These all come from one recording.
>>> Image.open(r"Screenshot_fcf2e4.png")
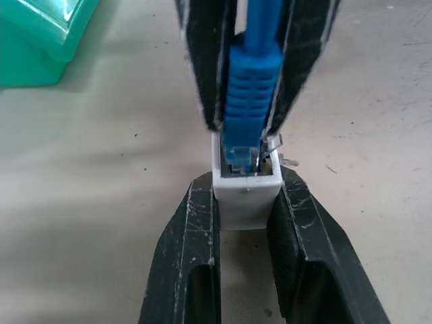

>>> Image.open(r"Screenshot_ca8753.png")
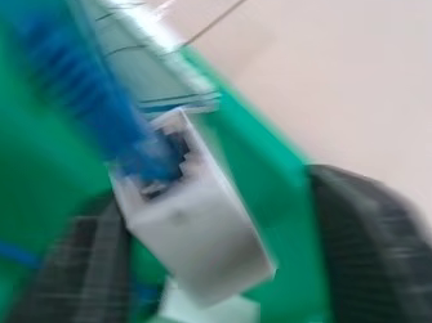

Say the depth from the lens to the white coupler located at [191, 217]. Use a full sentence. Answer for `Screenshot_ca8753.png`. Along the camera's viewing axis, the white coupler located at [191, 217] is 3.5 inches out.
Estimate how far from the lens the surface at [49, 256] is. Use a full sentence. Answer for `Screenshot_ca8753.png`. The distance between the lens and the surface at [49, 256] is 3.1 inches.
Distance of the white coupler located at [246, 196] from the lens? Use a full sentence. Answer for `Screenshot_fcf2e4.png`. The distance from the camera to the white coupler located at [246, 196] is 2.9 inches.
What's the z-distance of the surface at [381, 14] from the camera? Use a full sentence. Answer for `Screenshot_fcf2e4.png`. The photo places the surface at [381, 14] at a depth of 5.6 inches.
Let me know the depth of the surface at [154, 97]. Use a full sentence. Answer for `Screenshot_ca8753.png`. Looking through the camera, the surface at [154, 97] is about 6.8 inches away.
